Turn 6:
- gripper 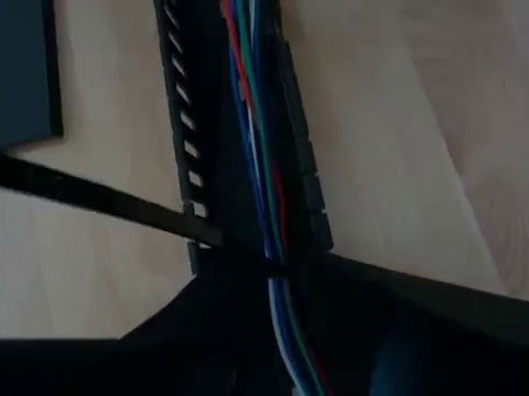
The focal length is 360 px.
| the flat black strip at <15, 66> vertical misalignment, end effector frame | 59 mm up. |
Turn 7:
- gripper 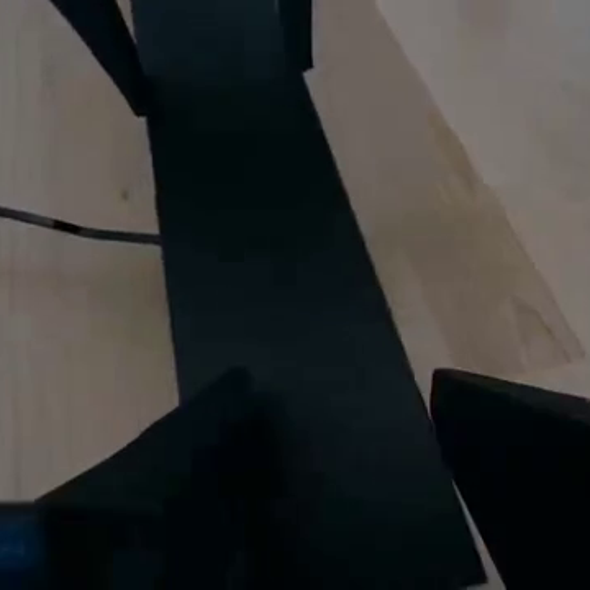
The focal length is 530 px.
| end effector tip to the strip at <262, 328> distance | 23 mm. |
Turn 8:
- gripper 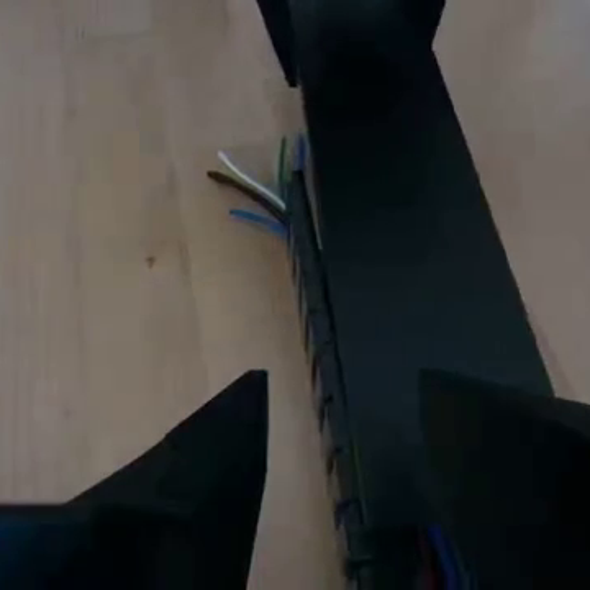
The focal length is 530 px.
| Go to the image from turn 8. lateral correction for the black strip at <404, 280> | Right. |
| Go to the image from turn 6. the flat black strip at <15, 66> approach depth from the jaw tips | 130 mm. |
